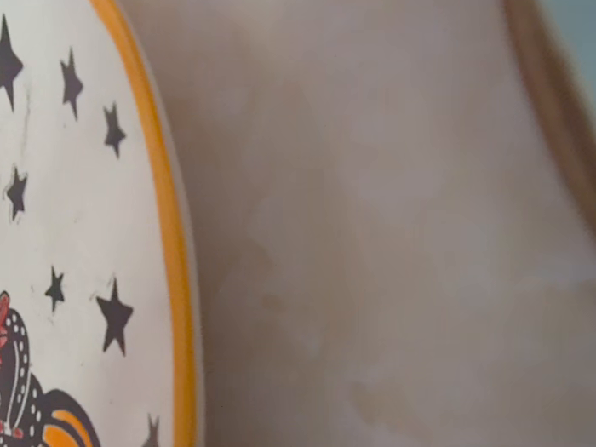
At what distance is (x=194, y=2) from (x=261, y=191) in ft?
0.14

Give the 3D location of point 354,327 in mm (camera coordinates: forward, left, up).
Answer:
(97, -8, -16)

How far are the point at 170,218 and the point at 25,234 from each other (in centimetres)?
8.0

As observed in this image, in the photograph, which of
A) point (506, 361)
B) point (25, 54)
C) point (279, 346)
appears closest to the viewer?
point (506, 361)

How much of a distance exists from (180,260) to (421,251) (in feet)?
0.12

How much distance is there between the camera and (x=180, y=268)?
8.7 centimetres

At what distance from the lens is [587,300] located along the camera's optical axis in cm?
8.0

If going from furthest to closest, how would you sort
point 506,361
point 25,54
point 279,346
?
1. point 25,54
2. point 279,346
3. point 506,361

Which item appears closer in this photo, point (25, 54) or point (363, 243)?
point (363, 243)

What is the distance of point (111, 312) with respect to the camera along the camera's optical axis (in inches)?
4.64

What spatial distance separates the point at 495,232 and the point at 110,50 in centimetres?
6.9

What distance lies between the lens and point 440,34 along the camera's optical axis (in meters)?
0.10

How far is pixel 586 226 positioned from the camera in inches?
3.21

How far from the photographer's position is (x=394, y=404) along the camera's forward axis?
0.301 ft

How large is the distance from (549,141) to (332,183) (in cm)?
3.0

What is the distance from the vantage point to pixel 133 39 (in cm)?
10.1

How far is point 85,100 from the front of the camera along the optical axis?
4.91 inches

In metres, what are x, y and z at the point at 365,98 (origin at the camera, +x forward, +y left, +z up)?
(0.101, -0.009, 0.018)

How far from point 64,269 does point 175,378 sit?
64mm

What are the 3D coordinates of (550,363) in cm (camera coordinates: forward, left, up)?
(8.1, -3.0, -1.7)

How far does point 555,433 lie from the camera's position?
0.261ft

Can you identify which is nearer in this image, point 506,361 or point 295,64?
point 506,361
